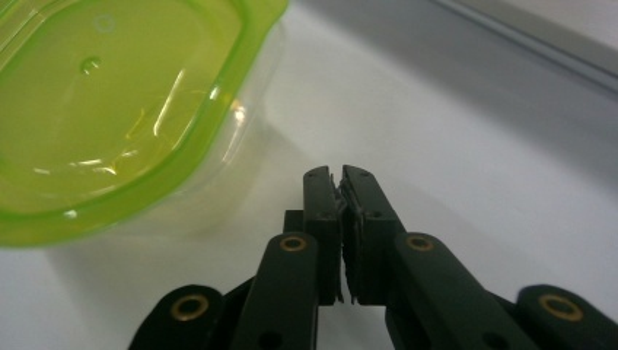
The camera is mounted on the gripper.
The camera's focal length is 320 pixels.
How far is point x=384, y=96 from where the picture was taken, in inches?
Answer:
5.7 inches
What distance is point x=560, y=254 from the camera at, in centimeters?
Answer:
10.8 centimeters
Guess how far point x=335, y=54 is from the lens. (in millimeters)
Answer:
158 millimeters
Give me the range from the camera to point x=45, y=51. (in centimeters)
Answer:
18.4 centimeters
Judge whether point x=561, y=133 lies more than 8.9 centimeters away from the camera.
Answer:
Yes
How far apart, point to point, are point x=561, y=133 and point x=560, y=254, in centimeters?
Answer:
4.9 centimeters
